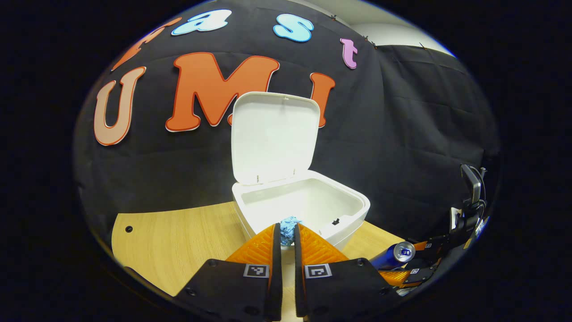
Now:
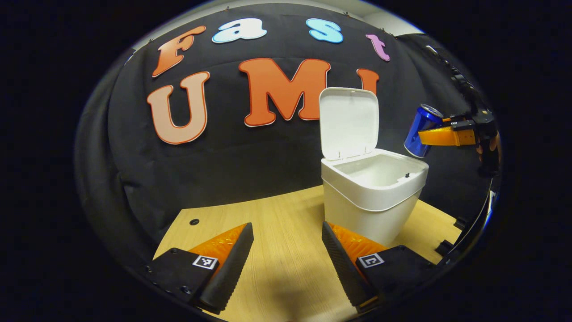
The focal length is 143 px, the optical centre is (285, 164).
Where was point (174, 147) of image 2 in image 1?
[105, 149]
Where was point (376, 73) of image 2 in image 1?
[333, 79]
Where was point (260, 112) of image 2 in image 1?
[184, 114]
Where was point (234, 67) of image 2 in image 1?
[171, 62]
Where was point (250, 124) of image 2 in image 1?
[171, 128]
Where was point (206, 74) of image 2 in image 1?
[143, 69]
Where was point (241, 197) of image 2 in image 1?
[168, 207]
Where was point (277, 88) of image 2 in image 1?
[207, 88]
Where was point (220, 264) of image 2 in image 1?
on the gripper
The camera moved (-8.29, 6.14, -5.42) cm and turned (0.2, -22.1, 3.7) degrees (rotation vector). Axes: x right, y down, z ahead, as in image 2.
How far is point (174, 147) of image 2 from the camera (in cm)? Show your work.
Match in image 1: (105, 149)
Lens distortion: too large to triangulate
Depth ~ 46.5 cm
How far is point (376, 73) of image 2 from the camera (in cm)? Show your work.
Match in image 1: (333, 79)
Lens distortion: too large to triangulate
Depth ~ 47.4 cm
